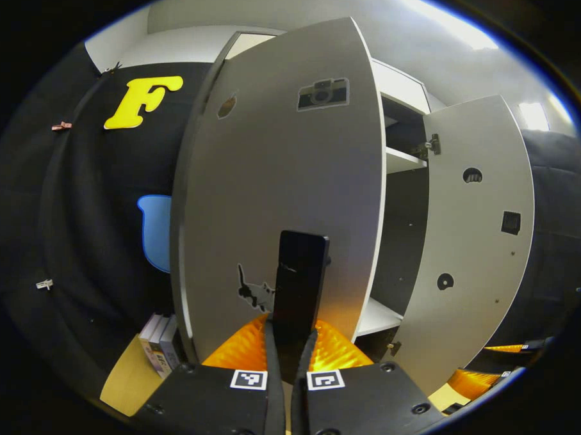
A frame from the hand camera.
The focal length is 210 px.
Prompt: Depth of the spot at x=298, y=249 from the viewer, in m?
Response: about 0.112 m

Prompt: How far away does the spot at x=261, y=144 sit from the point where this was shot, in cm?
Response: about 16.6 cm

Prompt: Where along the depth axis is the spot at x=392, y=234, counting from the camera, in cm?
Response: about 51.6 cm

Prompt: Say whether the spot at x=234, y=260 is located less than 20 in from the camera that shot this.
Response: yes

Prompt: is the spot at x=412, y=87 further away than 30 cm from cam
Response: yes

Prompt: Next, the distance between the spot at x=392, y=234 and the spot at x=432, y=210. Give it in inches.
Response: about 6.1 in

